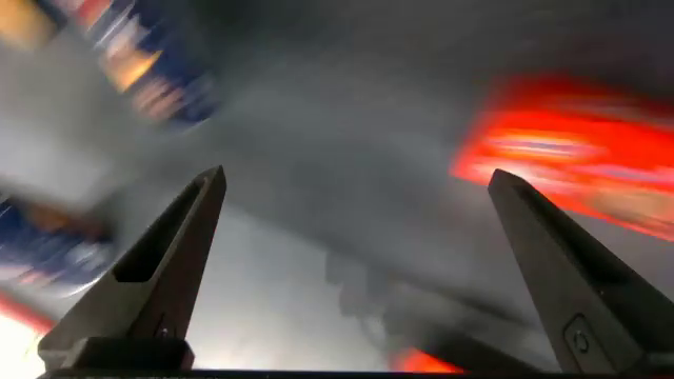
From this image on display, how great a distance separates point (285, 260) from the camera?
32.0cm

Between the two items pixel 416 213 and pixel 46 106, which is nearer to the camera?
pixel 416 213

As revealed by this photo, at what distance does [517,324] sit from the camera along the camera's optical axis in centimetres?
28.6

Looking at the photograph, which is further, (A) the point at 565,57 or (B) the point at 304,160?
(B) the point at 304,160

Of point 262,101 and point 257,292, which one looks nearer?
point 257,292

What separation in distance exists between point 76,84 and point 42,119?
0.189 ft

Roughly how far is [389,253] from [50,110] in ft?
1.417

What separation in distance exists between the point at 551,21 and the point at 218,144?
0.319m

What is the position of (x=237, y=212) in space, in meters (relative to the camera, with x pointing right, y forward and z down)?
(-0.098, 0.341, 0.023)

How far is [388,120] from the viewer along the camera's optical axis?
1.191 feet

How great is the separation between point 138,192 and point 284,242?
0.163 m

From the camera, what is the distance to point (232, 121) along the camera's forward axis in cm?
38.4

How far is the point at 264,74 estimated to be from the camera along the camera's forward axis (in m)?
0.379

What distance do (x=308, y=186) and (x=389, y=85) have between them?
128 millimetres

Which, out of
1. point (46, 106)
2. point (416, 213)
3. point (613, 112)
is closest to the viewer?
point (613, 112)

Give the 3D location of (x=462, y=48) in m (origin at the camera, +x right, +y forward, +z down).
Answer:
(0.104, 0.283, -0.116)

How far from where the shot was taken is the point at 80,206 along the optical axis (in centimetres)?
34.7

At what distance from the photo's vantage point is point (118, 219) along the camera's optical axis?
33.9cm

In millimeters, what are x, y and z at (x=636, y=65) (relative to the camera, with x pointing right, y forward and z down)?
(221, 253, -91)

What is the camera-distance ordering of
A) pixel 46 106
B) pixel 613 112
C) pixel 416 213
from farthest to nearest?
pixel 46 106
pixel 416 213
pixel 613 112

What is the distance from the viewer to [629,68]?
0.256 metres

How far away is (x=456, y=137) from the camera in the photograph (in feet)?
1.113

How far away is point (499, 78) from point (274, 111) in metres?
0.229
